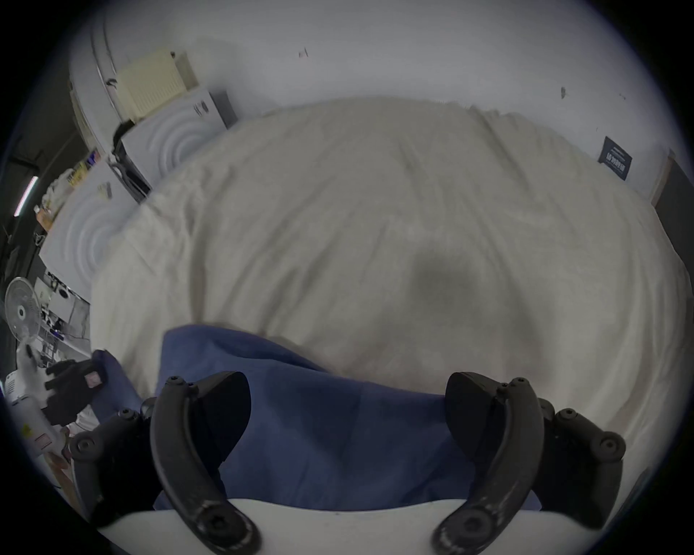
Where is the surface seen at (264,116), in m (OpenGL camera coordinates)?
(-0.363, 0.712, -0.675)

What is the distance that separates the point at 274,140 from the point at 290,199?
29.7 centimetres

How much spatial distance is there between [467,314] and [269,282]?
0.166 metres

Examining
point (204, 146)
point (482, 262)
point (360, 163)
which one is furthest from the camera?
point (204, 146)

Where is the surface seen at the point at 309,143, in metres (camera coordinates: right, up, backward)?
(-0.072, 0.262, -0.341)

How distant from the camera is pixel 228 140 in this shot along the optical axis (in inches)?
22.18

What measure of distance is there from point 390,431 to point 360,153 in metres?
0.328

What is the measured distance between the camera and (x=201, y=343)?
0.358ft

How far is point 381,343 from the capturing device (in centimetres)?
13.4

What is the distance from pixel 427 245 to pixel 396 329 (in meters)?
0.079

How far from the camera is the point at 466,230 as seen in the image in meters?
0.169

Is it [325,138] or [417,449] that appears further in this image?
[325,138]

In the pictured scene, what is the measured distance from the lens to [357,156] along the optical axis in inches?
10.73

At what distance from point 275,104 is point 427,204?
1.089m

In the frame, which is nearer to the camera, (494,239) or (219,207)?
(494,239)

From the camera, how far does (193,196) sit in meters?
0.332

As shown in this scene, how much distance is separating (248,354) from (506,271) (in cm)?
20.6

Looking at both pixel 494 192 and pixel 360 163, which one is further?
pixel 360 163

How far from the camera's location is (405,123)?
33.7 centimetres

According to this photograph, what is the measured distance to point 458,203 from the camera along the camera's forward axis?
0.188m

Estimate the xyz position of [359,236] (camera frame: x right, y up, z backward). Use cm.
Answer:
(1.2, 3.7, -18.6)

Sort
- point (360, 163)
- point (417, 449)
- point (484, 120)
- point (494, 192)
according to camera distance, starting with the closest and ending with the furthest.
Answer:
point (417, 449), point (494, 192), point (360, 163), point (484, 120)

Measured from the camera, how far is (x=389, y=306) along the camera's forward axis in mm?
146
